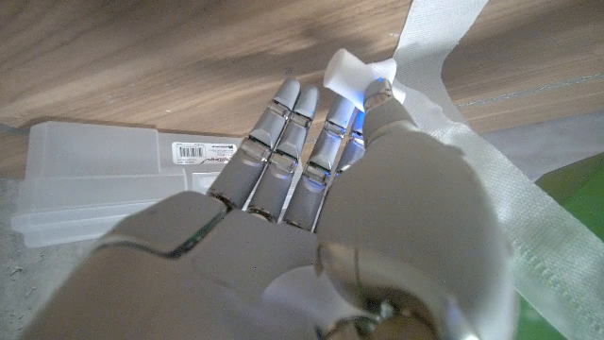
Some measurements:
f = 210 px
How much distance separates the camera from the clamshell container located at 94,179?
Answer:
I'd estimate 19.9 centimeters.
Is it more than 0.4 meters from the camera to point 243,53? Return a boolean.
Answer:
false
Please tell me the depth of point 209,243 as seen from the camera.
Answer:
Looks like 6.0 centimeters.
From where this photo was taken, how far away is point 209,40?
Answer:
Looks like 13.6 centimeters.
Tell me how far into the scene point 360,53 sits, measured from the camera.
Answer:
17.0 centimeters from the camera.
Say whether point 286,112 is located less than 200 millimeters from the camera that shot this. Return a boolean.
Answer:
true
